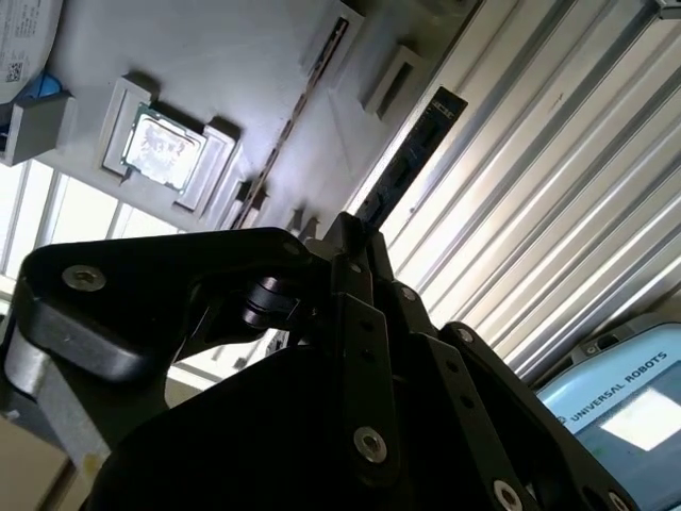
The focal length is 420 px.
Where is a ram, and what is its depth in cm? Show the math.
Position in the image: (411, 165)
Edges: (365, 226), (454, 95)
Size in pixels = √((454 − 365)² + (226 − 95)²) = 158 px
True size ≈ 5.1 cm
Distance = focal length × true size ÷ size in pixels = 420 × 5.1 ÷ 158 = 13.6 cm
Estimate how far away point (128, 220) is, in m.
0.268
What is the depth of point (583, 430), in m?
0.322
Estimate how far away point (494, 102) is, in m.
0.234
